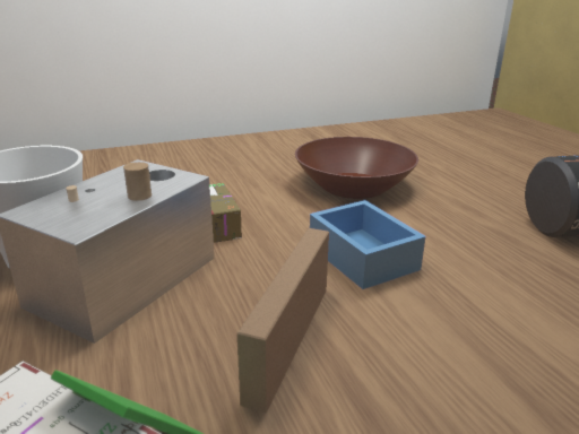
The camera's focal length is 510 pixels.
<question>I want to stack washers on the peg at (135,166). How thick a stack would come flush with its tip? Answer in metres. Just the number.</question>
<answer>0.023</answer>
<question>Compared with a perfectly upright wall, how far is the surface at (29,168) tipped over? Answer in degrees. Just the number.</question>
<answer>9</answer>
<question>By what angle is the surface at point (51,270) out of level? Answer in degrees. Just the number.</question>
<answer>90</answer>
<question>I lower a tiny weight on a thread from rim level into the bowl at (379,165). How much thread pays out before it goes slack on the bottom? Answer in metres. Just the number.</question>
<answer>0.036</answer>
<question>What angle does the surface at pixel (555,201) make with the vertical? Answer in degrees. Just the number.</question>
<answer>0</answer>
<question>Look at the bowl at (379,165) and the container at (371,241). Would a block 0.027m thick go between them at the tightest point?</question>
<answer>yes</answer>
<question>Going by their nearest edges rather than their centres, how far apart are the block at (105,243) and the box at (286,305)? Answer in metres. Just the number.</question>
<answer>0.089</answer>
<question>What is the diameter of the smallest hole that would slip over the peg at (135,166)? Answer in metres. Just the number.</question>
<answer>0.017</answer>
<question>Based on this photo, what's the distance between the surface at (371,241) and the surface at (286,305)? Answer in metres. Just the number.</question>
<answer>0.184</answer>
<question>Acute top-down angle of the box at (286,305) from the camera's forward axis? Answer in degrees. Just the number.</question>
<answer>19</answer>
